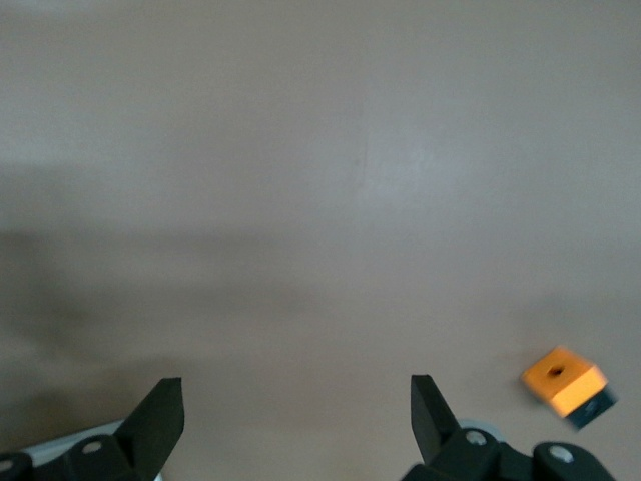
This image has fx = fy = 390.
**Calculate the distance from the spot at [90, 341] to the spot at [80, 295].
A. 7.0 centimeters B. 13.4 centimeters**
A

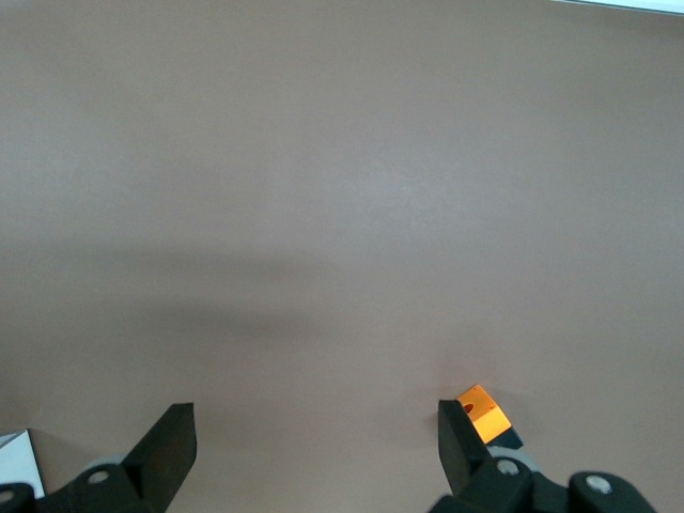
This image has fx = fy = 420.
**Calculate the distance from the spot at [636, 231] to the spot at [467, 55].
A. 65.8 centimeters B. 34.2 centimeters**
B

